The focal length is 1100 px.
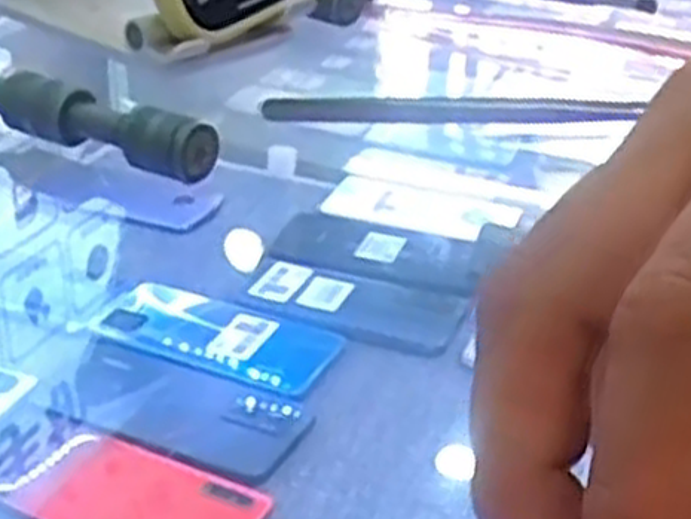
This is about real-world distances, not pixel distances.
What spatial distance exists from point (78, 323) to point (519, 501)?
2.118 feet

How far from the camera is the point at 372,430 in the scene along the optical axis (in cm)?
65.4

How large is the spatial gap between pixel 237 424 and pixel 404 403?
0.353 feet

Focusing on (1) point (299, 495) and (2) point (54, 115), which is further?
(1) point (299, 495)

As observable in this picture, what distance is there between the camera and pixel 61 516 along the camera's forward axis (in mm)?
575

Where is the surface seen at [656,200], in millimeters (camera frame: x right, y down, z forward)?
(41, -8, 145)

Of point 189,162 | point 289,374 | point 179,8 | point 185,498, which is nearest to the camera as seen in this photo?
point 189,162

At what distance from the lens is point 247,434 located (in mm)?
636

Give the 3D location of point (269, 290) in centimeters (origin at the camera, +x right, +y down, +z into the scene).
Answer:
(-5.4, 2.2, 78.3)

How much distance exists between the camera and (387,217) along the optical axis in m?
0.94

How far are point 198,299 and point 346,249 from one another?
13.0 cm

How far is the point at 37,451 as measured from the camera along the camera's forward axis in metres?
0.62

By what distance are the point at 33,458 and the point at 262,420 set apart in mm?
130

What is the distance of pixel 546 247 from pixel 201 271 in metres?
0.70

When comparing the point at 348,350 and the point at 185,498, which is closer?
the point at 185,498

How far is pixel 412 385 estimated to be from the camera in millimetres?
699

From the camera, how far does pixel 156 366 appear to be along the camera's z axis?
692 millimetres

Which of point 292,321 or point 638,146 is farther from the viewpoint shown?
point 292,321

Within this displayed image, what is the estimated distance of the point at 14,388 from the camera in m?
0.67

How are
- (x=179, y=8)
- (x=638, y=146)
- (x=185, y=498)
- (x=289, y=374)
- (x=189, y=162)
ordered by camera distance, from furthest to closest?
(x=289, y=374), (x=185, y=498), (x=179, y=8), (x=189, y=162), (x=638, y=146)

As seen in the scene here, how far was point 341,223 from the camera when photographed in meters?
0.87

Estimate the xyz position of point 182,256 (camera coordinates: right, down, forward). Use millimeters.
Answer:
(-126, -2, 854)

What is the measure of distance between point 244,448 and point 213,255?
257mm
